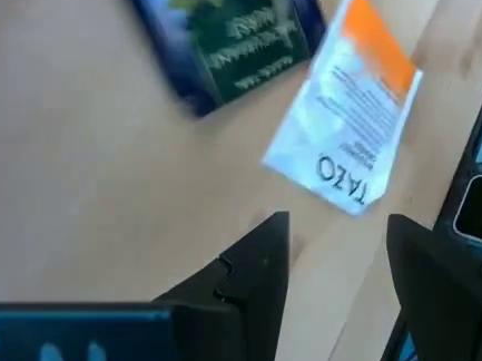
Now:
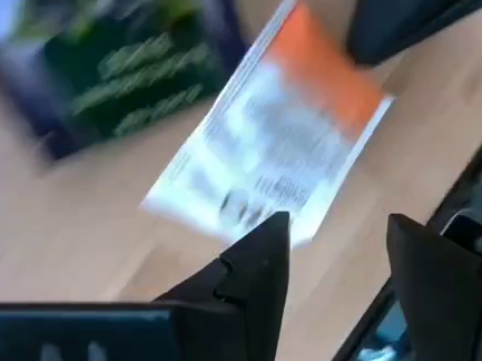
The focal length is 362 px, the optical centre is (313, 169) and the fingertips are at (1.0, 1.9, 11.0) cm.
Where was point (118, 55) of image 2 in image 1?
[239, 22]
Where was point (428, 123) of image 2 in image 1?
[442, 97]
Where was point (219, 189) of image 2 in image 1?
[315, 151]
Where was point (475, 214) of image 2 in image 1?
out of view
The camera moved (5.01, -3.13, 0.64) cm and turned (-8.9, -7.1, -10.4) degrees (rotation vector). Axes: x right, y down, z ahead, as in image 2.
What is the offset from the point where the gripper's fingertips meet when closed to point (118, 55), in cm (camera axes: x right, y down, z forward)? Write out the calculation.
Same point in image 1: (239, 22)
Lens distortion: small
Without the rotation = (239, 22) rotated by (8.9, 7.1, 10.4) degrees = (315, -54)
Parallax in x = 315 − 118 = 197 px
Pixels from centre = 315 − 313 = 2 px
Depth = (focal length × move right − pixels from centre × move ahead) ÷ parallax = (362 × 5.01 − 2 × 0.64) ÷ 197 = (1813.62 − 1.28) ÷ 197 = 1812.34 ÷ 197 = 9.2 cm
Right of the camera = (x − centre x) × depth ÷ focal length = (118 − 313) × 9.2 ÷ 362 = -5.0 cm
Down from the camera = (y − centre y) × depth ÷ focal length = (55 − 169) × 9.2 ÷ 362 = -2.9 cm
From the fingertips = (right, down, depth) − fingertips = (-5.0, -2.9, 9.2) − (1.0, 1.9, 11.0) = (-6.0, -4.8, -1.8) cm
Between the fingers? no
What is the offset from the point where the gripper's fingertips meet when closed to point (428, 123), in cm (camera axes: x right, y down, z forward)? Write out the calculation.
Same point in image 1: (442, 97)
Lens distortion: small
Without the rotation = (442, 97) rotated by (8.9, 7.1, 10.4) degrees = (519, 62)
Parallax in x = 519 − 428 = 91 px
Pixels from centre = 519 − 313 = 206 px
Depth = (focal length × move right − pixels from centre × move ahead) ÷ parallax = (362 × 5.01 − 206 × 0.64) ÷ 91 = (1813.62 − 131.84) ÷ 91 = 1681.78 ÷ 91 = 18.5 cm
Right of the camera = (x − centre x) × depth ÷ focal length = (428 − 313) × 18.5 ÷ 362 = 5.9 cm
Down from the camera = (y − centre y) × depth ÷ focal length = (123 − 169) × 18.5 ÷ 362 = -2.4 cm
From the fingertips = (right, down, depth) − fingertips = (5.9, -2.4, 18.5) − (1.0, 1.9, 11.0) = (4.9, -4.3, 7.5) cm
Between the fingers? no
